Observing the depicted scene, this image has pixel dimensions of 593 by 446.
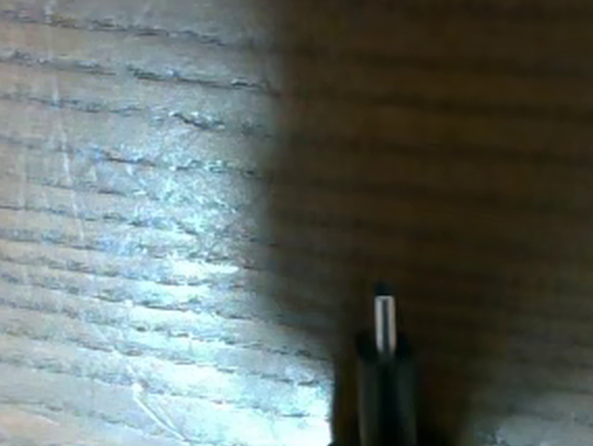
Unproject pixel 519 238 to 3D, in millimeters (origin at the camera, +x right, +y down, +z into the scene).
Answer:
(26, 2, 76)

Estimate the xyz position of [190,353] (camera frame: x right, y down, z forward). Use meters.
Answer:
(-0.014, 0.017, 0.091)

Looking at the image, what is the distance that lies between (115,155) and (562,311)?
56 millimetres

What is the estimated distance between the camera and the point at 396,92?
0.072m

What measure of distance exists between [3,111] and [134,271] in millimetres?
24

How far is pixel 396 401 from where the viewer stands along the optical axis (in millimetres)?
84

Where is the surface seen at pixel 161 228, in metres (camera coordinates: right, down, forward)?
(-0.016, 0.001, 0.084)

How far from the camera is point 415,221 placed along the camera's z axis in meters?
0.078

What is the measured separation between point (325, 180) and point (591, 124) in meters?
0.030

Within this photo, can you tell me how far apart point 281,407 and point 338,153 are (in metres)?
0.037

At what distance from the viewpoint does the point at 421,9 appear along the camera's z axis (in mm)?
68

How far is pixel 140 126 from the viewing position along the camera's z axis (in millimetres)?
79

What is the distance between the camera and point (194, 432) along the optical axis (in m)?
0.096

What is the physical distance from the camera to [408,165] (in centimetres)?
7.5

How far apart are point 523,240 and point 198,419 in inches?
2.01

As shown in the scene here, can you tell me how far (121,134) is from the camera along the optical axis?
8.0 centimetres

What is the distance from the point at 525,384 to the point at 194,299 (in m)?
0.044

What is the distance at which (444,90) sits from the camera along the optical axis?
71 millimetres
